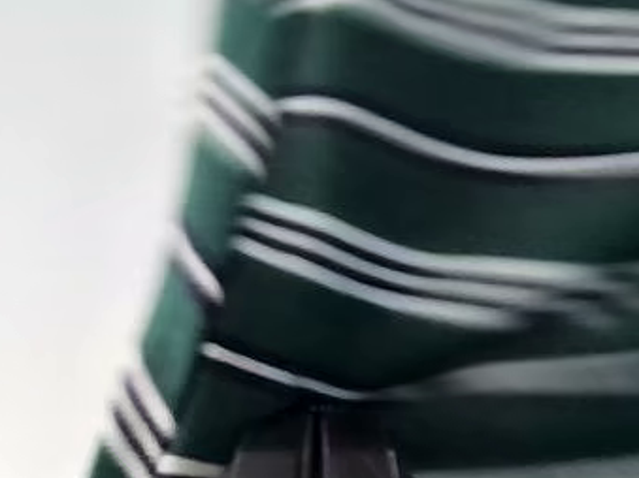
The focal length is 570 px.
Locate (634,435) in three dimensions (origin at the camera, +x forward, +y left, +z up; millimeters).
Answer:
(69, -39, -24)

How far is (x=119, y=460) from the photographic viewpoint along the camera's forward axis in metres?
0.091

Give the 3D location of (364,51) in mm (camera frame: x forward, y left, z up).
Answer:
(94, -7, 27)

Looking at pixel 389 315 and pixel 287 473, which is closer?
pixel 287 473

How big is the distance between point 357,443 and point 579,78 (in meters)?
0.058

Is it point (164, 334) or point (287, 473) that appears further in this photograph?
point (164, 334)

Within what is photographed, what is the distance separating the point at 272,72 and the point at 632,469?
0.078m

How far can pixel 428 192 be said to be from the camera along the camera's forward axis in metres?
0.088

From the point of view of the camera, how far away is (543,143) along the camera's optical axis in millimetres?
85

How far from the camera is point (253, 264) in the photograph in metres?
0.091

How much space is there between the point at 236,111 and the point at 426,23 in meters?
0.032

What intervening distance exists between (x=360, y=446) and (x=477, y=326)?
26 millimetres

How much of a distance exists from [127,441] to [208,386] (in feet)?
0.065

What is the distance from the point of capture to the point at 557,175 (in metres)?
0.082

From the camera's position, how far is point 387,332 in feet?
0.279

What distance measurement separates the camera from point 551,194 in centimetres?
8.2

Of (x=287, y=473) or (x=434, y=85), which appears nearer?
(x=287, y=473)

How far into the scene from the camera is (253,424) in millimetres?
74

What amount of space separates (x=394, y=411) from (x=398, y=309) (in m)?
0.015

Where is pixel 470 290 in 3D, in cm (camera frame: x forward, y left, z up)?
(8.3, -2.2, -0.8)

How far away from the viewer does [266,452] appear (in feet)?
0.216
